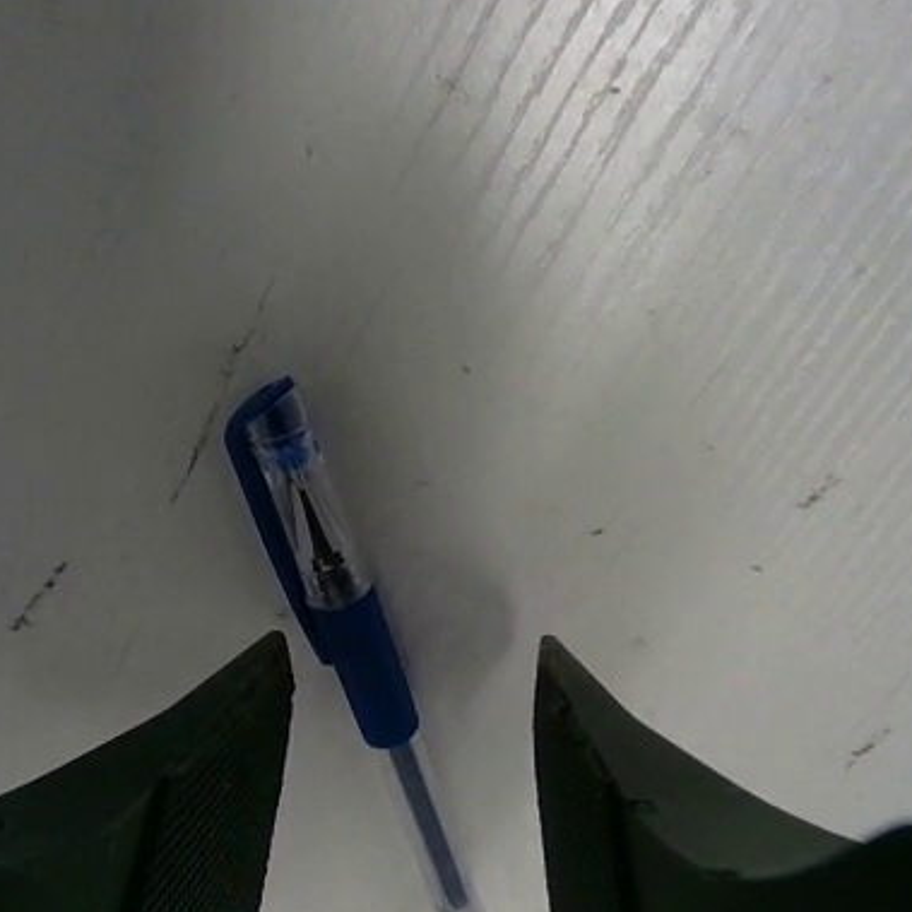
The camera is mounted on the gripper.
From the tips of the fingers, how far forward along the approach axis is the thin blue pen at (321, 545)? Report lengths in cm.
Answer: Around 0.9 centimeters forward.
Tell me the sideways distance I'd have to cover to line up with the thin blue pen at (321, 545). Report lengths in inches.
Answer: That's 0.5 inches left.
